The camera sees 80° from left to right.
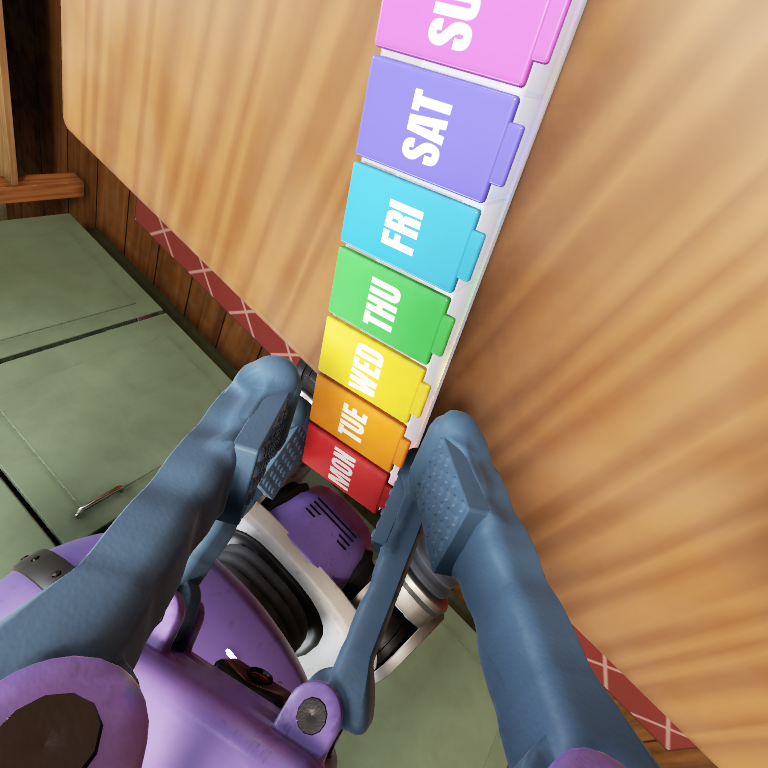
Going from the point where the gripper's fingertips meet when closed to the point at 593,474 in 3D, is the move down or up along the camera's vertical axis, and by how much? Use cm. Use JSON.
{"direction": "down", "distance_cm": 1.8}

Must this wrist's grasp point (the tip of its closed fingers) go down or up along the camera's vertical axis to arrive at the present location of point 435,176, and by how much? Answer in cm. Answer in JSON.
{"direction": "up", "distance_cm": 6.9}

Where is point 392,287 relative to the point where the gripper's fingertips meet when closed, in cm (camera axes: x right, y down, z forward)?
(1.0, -4.4, 0.8)

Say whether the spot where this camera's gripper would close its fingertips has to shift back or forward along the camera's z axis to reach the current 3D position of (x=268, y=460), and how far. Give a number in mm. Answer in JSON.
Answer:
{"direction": "back", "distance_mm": 21}

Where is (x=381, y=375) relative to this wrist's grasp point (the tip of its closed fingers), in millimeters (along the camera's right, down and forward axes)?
(7, -16, 25)

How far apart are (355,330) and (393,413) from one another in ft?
0.107

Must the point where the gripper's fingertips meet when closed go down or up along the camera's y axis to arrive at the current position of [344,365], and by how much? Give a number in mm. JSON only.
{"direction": "up", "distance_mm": 20}

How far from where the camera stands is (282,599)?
638mm

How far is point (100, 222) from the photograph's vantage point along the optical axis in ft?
5.460

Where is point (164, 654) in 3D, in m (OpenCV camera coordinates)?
(-0.072, 0.089, 0.151)

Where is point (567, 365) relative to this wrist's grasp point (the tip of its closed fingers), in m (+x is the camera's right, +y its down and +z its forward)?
(0.067, -0.019, 0.014)

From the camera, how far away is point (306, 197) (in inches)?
7.06

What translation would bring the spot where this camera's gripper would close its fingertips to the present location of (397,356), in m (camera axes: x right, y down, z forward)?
(0.012, -0.022, 0.018)

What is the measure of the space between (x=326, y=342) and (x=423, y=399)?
0.140ft

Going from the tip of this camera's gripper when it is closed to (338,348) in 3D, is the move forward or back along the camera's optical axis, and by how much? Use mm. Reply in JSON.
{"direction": "forward", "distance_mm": 31}

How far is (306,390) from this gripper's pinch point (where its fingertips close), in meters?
0.664

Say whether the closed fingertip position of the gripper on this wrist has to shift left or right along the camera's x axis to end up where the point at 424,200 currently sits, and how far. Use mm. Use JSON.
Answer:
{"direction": "right", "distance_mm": 19}

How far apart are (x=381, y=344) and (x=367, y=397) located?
23mm

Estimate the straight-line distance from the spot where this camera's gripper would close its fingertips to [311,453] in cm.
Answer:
7.2

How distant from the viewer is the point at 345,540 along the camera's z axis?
0.735 metres
